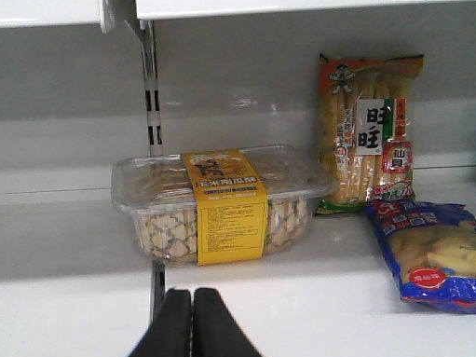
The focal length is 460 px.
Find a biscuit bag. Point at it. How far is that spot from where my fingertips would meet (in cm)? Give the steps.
Where the fingertips would meet: at (189, 320), depth: about 12.0 cm
Biscuit bag: at (365, 147), depth: about 59.0 cm
Ahead = object depth - fingertip depth = 59.0 - 12.0 = 47.0 cm
Right of the fingertips: about 22.4 cm
Down from the fingertips: about -10.4 cm
Distance = sqrt(ahead^2 + right^2 + down^2) = sqrt(47.0^2 + 22.4^2 + (-10.4)^2) = 53.1 cm
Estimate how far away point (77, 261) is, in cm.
54.3
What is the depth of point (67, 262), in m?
0.54
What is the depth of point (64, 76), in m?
0.62
